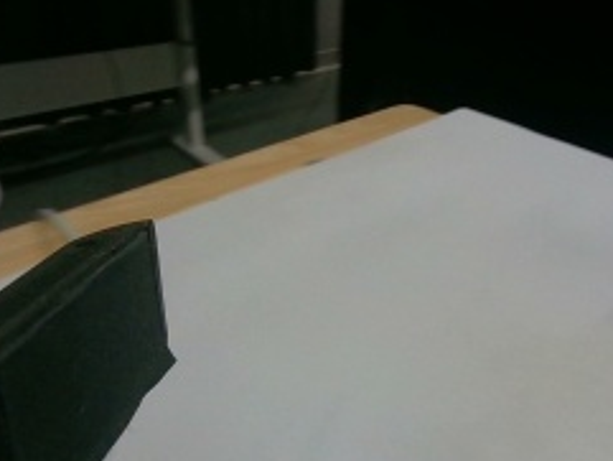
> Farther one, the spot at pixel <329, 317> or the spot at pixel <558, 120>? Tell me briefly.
I'd go with the spot at pixel <558, 120>.
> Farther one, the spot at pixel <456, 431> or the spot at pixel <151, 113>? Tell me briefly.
I'd go with the spot at pixel <151, 113>.
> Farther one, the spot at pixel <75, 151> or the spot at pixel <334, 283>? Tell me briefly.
I'd go with the spot at pixel <75, 151>.
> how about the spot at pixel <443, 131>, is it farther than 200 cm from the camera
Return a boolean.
false
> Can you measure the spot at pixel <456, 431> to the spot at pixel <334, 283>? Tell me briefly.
approx 15 cm
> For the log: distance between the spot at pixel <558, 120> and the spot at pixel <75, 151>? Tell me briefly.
158 cm
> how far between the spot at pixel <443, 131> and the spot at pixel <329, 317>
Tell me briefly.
Around 37 cm.
